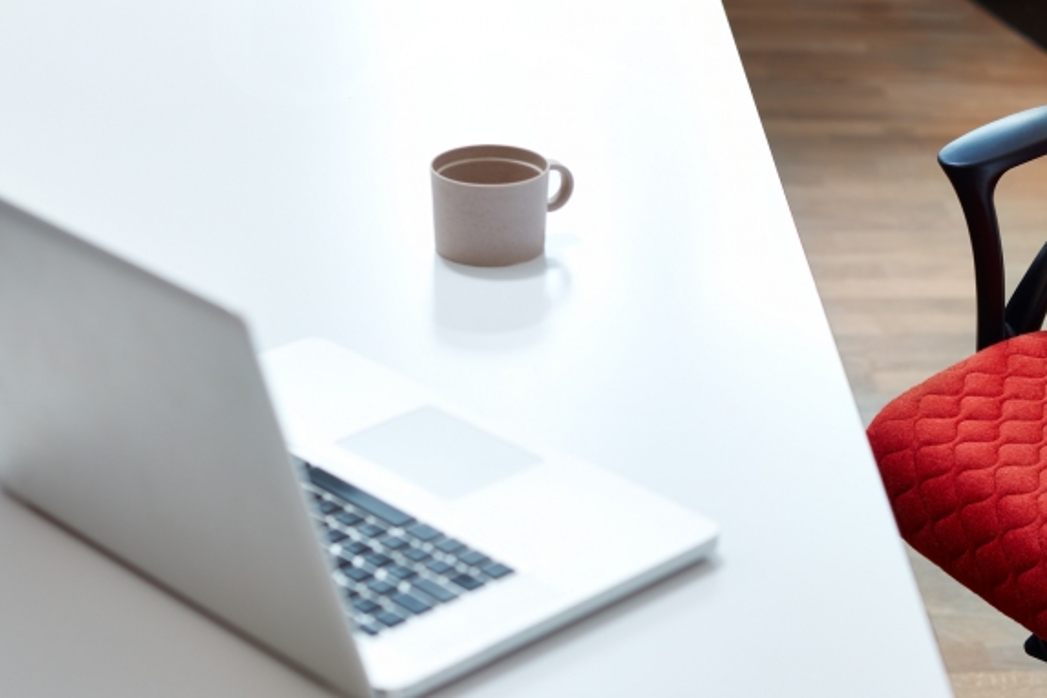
From the image, the width of the beige mug at (494, 203) is estimated at 0.09 metres.
Based on the photo, the length of the laptop trackpad at (439, 452) is estimated at 0.12 metres.
Checking the laptop trackpad at (439, 452) against the beige mug at (494, 203), the farther from the camera turns out to be the beige mug.
The laptop trackpad at (439, 452) and the laptop keyboard at (390, 556) are 0.12 metres apart.
